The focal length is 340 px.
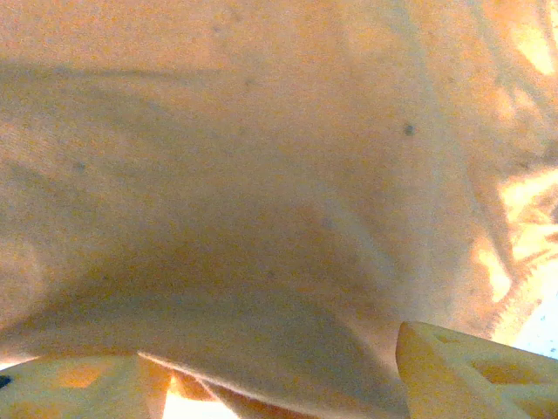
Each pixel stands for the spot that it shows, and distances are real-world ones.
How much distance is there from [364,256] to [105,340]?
0.266 feet

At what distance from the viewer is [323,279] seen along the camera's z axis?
0.11m

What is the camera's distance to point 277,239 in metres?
0.10

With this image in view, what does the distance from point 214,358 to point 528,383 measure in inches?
2.71

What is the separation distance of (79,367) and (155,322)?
0.060ft

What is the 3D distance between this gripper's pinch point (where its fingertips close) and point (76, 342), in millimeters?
51

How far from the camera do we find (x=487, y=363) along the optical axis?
71mm

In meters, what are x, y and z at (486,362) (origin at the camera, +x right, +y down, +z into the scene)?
(0.043, 0.031, 0.071)

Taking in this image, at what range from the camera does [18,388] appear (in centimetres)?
6.1

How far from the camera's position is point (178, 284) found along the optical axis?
92 mm

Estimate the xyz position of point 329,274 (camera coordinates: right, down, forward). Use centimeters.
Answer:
(1.6, 2.0, 11.2)

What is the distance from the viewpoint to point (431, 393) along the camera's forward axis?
0.238ft

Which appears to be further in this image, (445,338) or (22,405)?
(445,338)

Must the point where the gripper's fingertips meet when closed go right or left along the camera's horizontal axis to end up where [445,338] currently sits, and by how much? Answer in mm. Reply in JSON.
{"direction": "right", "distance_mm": 37}

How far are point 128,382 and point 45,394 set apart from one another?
0.045 ft

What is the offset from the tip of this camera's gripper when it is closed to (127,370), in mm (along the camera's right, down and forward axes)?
(-32, -3, -25)

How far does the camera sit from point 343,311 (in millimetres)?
115

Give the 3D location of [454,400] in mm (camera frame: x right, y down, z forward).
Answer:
(32, 35, 63)

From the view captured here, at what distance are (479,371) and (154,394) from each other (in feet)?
0.24

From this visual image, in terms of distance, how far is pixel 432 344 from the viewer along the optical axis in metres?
0.07

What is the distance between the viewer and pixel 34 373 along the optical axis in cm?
6.6
